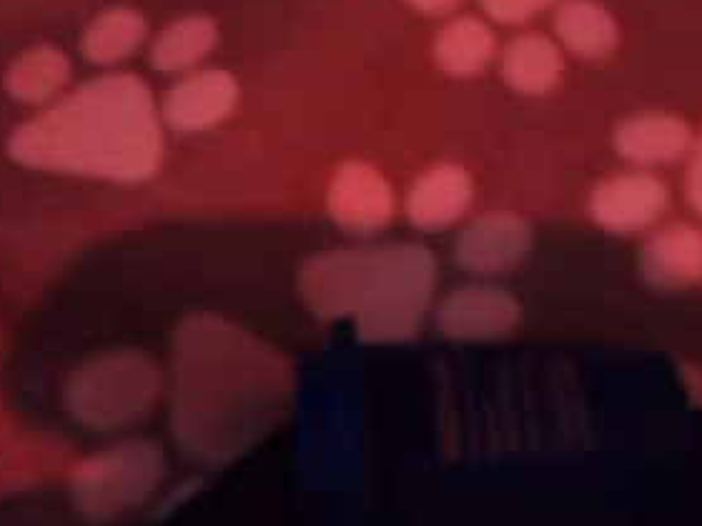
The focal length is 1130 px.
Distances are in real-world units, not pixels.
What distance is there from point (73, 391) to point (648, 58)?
0.095 meters

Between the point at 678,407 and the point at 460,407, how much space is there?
0.92 inches

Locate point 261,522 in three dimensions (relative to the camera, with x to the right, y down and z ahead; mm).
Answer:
(-8, 23, 105)

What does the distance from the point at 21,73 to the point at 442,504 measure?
0.305 feet

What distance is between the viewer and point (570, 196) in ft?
0.524

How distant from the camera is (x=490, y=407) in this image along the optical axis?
0.115 meters

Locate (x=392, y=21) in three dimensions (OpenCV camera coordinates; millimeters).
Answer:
(6, -37, 170)

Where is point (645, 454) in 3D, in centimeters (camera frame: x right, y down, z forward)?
(3.0, 1.9, 11.3)

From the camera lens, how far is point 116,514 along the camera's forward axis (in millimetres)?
140

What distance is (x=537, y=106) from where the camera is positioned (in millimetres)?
166

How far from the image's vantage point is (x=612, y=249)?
0.511 feet

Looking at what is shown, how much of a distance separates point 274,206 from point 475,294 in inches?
1.18

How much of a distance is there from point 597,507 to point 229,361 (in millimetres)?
54

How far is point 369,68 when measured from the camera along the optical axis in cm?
16.6

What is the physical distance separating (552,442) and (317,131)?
6.6cm

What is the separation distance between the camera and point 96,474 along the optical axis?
5.54 inches

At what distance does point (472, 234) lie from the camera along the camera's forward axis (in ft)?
0.517

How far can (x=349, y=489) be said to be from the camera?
0.108m
